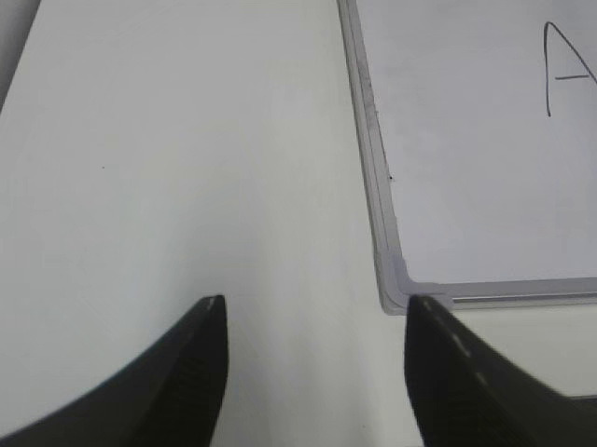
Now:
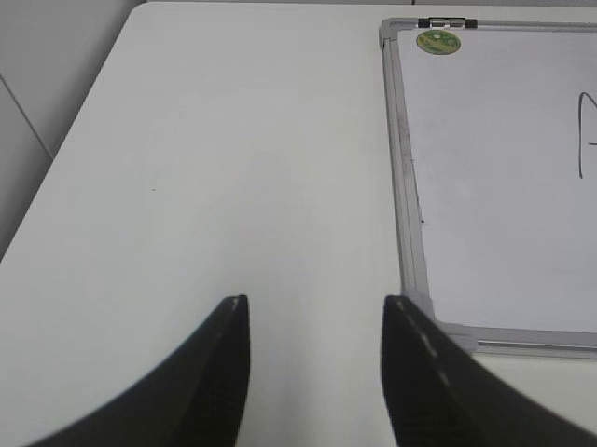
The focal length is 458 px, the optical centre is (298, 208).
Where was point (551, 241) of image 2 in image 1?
[521, 187]
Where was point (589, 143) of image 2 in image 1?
[555, 78]
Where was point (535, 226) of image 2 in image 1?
[505, 173]
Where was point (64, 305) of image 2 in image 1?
[18, 305]
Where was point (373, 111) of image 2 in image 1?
[331, 59]
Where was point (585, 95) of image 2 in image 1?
[550, 25]
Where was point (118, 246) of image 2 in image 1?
[68, 234]
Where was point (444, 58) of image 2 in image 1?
out of view
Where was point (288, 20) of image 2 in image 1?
out of view
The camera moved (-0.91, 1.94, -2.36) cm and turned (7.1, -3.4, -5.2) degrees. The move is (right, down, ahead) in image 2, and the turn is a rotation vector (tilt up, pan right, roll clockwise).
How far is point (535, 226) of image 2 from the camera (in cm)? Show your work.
Same point in image 1: (505, 173)
Lens distortion: small
Corrected for the turn = (505, 173) rotated by (-7.1, 3.4, 5.2) degrees = (539, 250)
Parallax in y = 250 - 226 = 24 px
Pixels from centre = 250 - 208 = 42 px
Depth = (focal length · move down - pixels from centre · move ahead) / parallax = (458 · 1.94 - 42 · (-2.36)) / 24 = (888.52 - (-99.12)) / 24 = 987.64 / 24 = 41.2 cm
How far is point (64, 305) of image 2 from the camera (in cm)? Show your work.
Same point in image 1: (18, 305)
Lens distortion: small
Corrected for the turn = (18, 305) rotated by (-7.1, 3.4, 5.2) degrees = (36, 337)
Parallax in y = 337 - 305 = 32 px
Pixels from centre = 337 - 208 = 129 px
Depth = (focal length · move down - pixels from centre · move ahead) / parallax = (458 · 1.94 - 129 · (-2.36)) / 32 = (888.52 - (-304.44)) / 32 = 1192.96 / 32 = 37.3 cm
